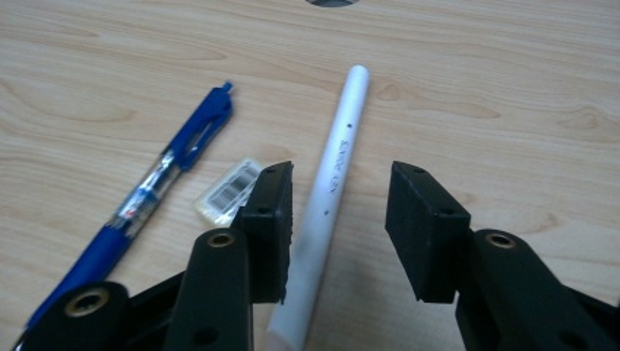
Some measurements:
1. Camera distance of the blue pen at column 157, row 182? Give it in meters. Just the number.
0.136
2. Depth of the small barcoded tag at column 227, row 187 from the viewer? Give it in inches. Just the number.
5.1
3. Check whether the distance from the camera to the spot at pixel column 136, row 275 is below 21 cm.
yep
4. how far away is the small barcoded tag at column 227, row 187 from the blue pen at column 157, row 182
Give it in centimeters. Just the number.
3.3
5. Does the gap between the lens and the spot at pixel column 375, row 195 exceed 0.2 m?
nope
